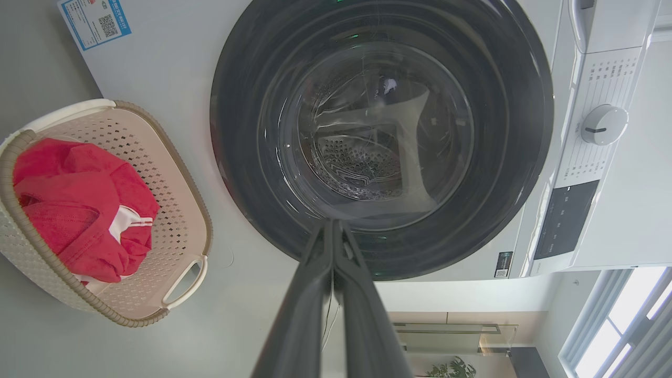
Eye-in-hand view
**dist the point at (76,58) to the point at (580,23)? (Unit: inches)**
It comes to 26.2 inches.

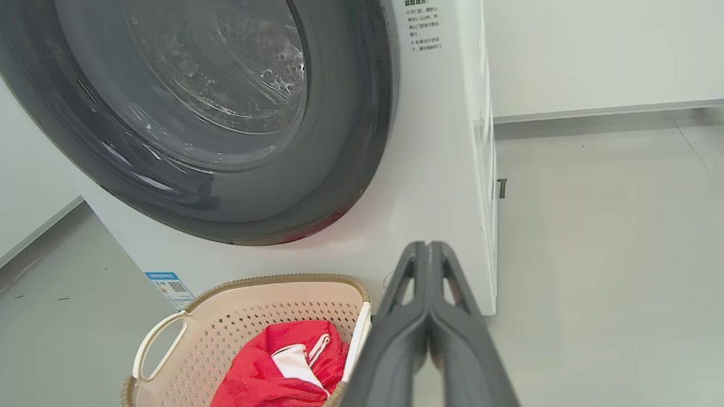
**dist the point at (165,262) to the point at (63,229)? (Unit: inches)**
It comes to 32.3 inches.

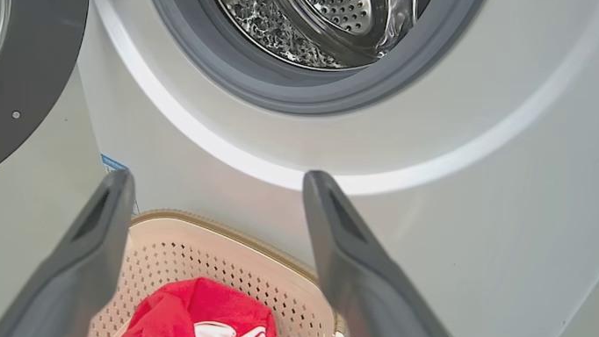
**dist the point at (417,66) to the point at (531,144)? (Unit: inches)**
It comes to 3.5 inches.

